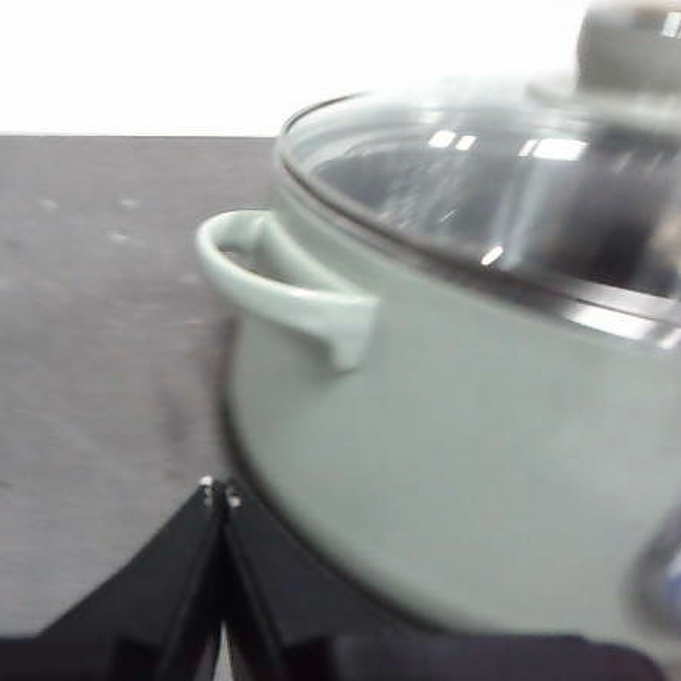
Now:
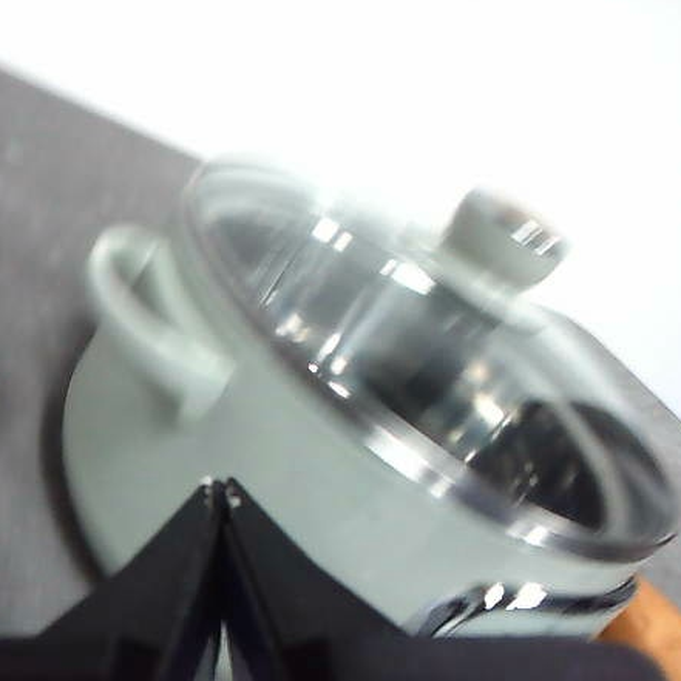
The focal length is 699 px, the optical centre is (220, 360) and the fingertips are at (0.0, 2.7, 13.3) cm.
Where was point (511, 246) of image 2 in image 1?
[665, 45]
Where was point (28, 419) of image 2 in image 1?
[203, 421]
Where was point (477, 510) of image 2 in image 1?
out of view
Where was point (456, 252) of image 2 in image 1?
[597, 88]
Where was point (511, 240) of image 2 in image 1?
[662, 39]
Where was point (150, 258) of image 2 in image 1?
[262, 226]
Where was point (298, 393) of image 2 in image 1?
[469, 291]
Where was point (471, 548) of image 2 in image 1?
out of view
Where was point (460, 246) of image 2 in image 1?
[600, 79]
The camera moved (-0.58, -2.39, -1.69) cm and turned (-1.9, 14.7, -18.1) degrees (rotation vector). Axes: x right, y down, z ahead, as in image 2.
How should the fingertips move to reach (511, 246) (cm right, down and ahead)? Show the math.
In image 1: (665, 45)
Lens distortion: small
With the camera's turn undone = (665, 45) rotated by (1.9, -14.7, 18.1) degrees = (517, 170)
Parallax in y = 170 - 246 = -76 px
Pixels from centre = 170 - 360 = -190 px
Depth = (focal length * move down - pixels from centre * move ahead) / parallax = (699 * (-2.39) - (-190) * (-1.69)) / (-76) = (-1670.61 - 321.1) / (-76) = -1991.71 / (-76) = 26.2 cm
Right of the camera = (x - centre x) * depth / focal length = (511 - 220) * 26.2 / 699 = 10.9 cm
Down from the camera = (y - centre y) * depth / focal length = (246 - 360) * 26.2 / 699 = -4.3 cm
Offset = (right, down, depth) - fingertips = (10.9, -4.3, 26.2) - (0.0, 2.7, 13.3) = (10.9, -7.0, 12.9) cm
Would the fingertips close on that exact spot? no
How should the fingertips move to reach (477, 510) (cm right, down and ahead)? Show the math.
In image 1: out of view, so can't triangulate
Depth by eye ≈ 20.5 cm
Right of the camera = (x - centre x) * depth / focal length = (477 - 220) * 20.5 / 699 = 7.5 cm
Down from the camera = (y - centre y) * depth / focal length = (510 - 360) * 20.5 / 699 = 4.4 cm
Offset = (right, down, depth) - fingertips = (7.5, 4.4, 20.5) - (0.0, 2.7, 13.3) = (7.5, 1.7, 7.2) cm
Would the fingertips close on that exact spot? no
